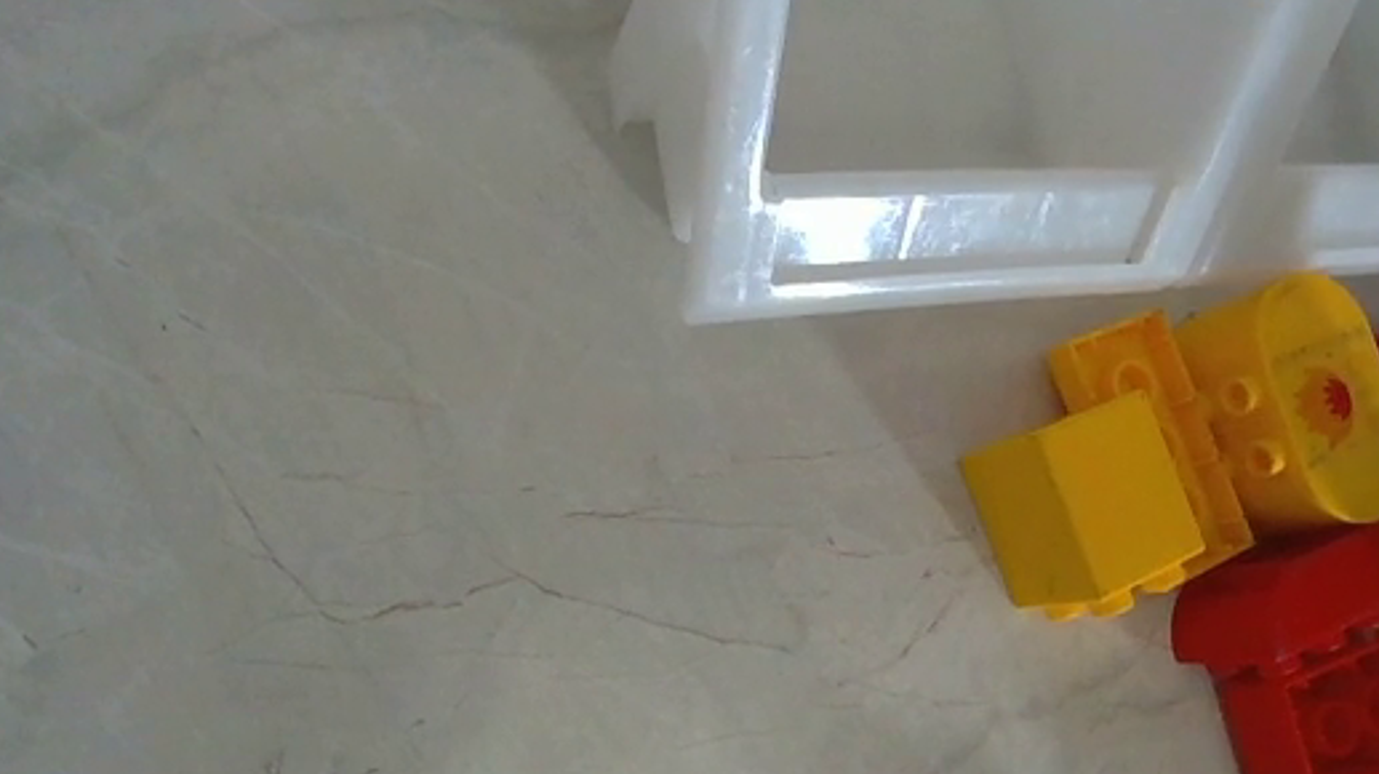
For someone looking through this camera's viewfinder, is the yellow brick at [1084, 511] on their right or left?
right
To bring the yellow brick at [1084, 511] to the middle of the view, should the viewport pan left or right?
right
